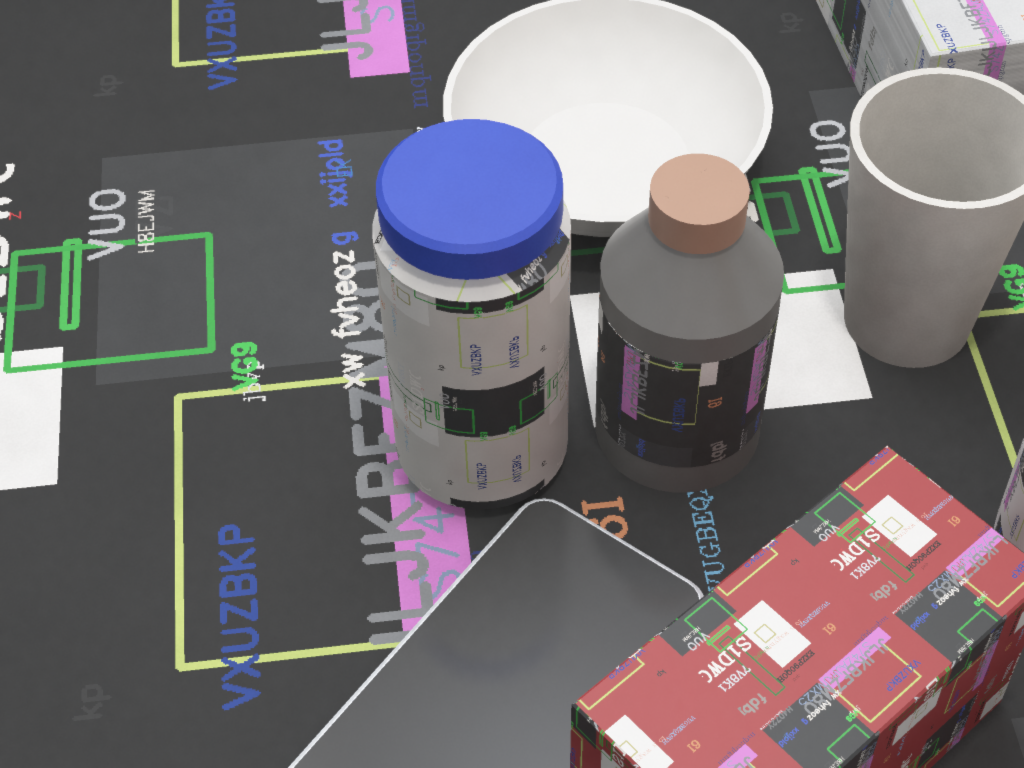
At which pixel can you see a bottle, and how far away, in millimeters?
(686,330), 556 millimeters

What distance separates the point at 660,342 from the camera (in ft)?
1.843

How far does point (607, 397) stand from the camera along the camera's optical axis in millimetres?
606

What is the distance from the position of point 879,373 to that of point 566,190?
14.3cm

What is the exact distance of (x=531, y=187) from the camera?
20.77 inches

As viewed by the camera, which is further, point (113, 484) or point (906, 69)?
point (906, 69)

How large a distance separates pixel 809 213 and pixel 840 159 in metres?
0.033

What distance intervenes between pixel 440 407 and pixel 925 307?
0.176m

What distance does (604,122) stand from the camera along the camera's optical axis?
0.729 metres

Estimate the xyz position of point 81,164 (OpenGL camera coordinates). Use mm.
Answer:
(-173, 88, -725)

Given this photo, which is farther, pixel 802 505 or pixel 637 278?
pixel 802 505

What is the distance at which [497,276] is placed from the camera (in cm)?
52.7

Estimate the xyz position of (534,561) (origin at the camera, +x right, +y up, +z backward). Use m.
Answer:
(0.007, -0.059, -0.596)

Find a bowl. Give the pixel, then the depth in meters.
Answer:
(615, 96), 0.736 meters

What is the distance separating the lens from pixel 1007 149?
0.618 m

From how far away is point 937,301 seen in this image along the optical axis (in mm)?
619

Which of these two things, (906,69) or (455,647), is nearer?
(455,647)

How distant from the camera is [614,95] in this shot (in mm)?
737

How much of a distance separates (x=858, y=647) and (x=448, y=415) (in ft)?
0.497
